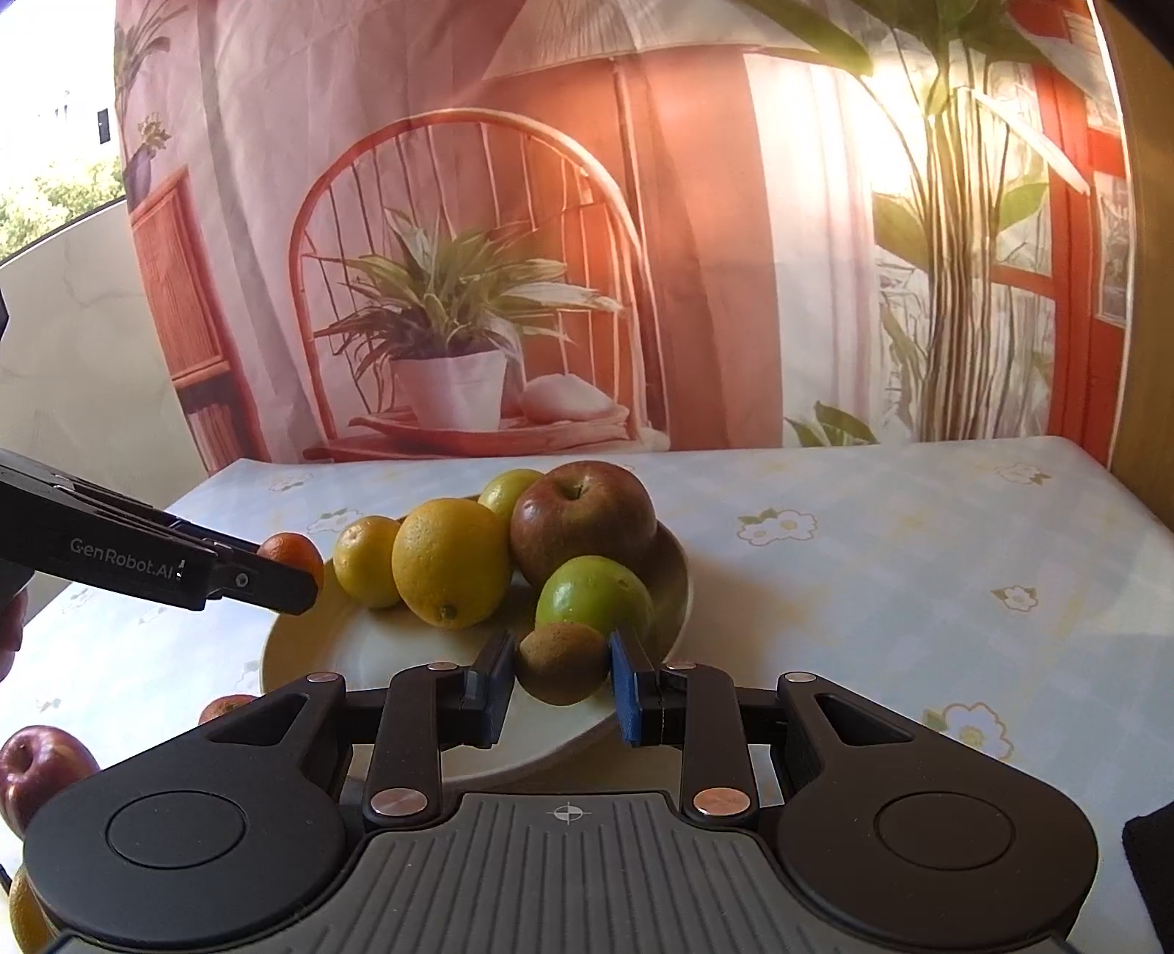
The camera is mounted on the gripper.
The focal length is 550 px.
### The orange at (283, 544) stays where it is. Does the red apple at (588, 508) need to be moved left or right to reach it?
left

### in the frame, does the orange at (283, 544) sit left or right of the green fruit at (601, 594)?
left

### The small lemon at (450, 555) wider than 0.02 meters?
Yep.

